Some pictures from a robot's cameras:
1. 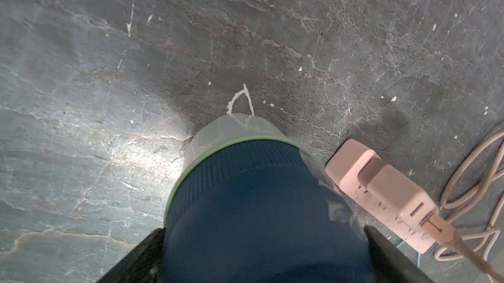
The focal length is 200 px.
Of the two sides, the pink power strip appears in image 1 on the right.
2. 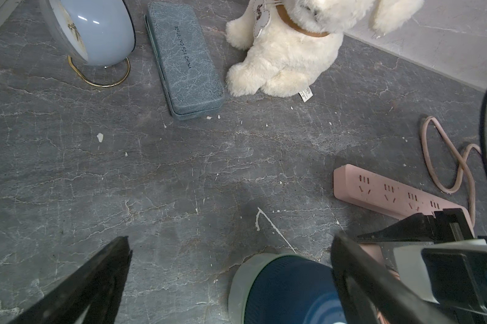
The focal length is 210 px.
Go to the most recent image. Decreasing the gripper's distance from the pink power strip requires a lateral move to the right.
